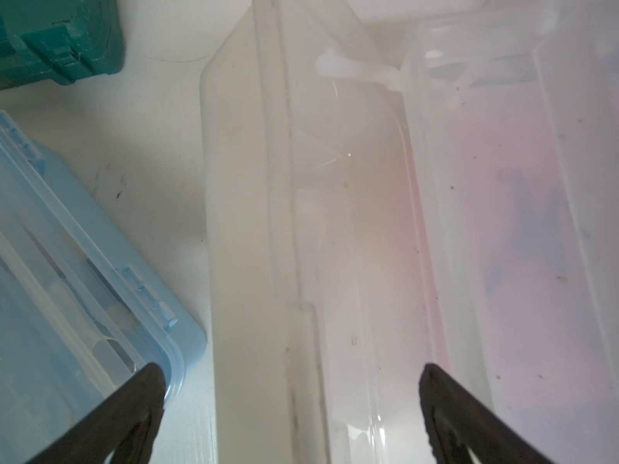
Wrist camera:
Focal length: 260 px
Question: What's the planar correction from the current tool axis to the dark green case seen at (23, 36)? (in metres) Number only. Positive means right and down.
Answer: (-0.220, -0.125)

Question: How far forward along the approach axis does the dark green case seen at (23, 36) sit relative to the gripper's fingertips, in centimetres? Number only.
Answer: 19.4

